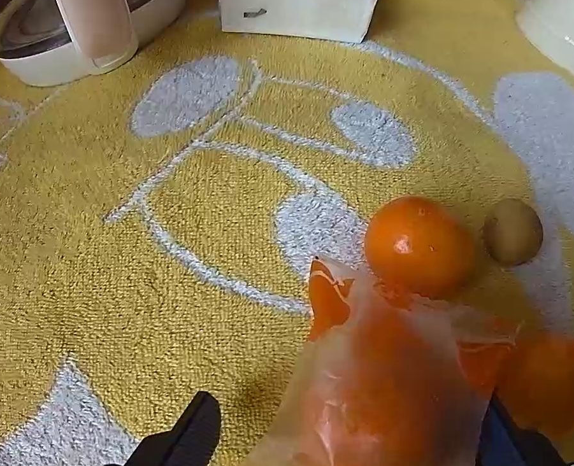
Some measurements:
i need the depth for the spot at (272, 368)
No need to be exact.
13 centimeters.
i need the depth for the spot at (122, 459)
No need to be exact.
11 centimeters.
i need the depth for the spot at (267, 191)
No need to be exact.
16 centimeters.
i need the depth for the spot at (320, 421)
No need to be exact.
9 centimeters.
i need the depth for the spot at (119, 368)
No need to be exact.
13 centimeters.
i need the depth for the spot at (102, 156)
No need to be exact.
18 centimeters.
